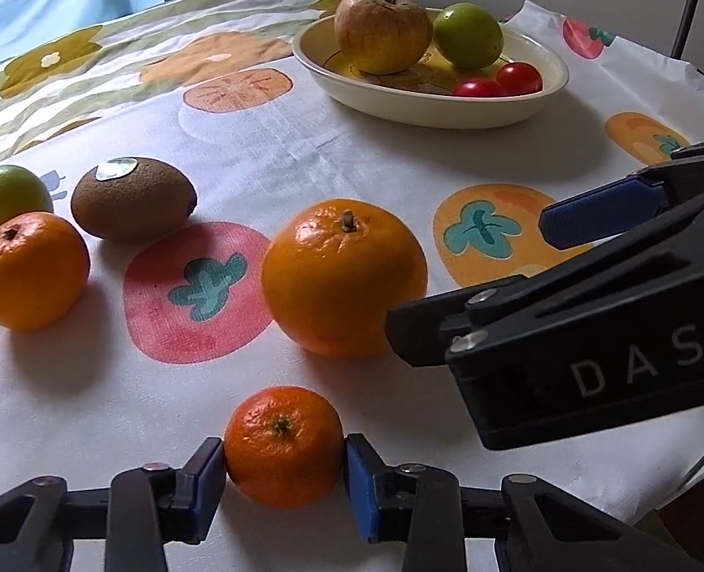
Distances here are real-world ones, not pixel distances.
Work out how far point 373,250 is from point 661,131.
Approx. 0.323 metres
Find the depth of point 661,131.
Approx. 0.338 metres
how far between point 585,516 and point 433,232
Approx. 0.175 metres
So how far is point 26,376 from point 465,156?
Approx. 0.262 metres
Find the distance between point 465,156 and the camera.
Approx. 0.289 metres
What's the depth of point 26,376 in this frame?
Approx. 0.182 metres
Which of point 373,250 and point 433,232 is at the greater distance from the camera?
Point 433,232
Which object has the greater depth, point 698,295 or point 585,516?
Point 585,516
